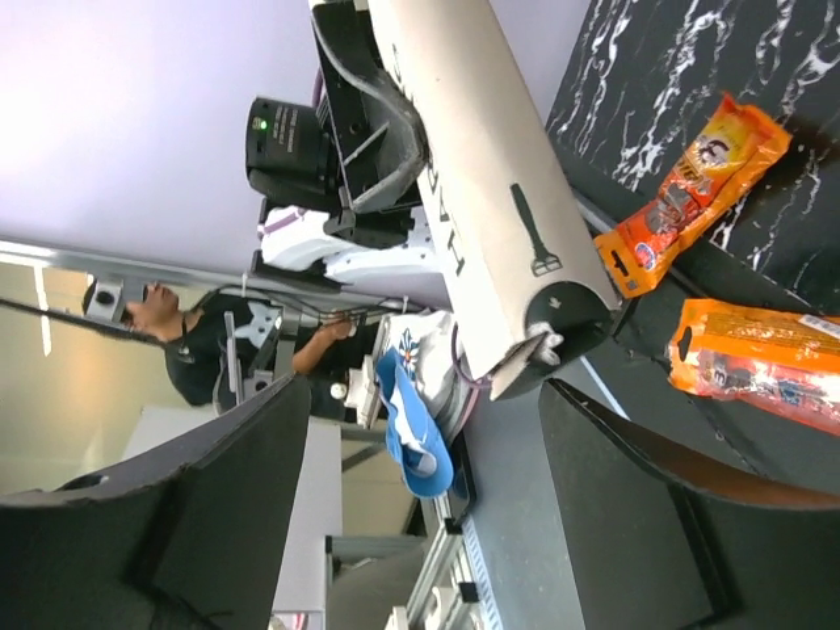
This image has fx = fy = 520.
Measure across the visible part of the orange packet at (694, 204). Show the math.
True size ≈ 5.0 cm
Edges: (665, 178), (714, 222)
Size in pixels = √((714 - 665)² + (222 - 178)²) = 66 px
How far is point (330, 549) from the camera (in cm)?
215.0
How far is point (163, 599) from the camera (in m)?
0.070
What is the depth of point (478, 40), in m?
0.159
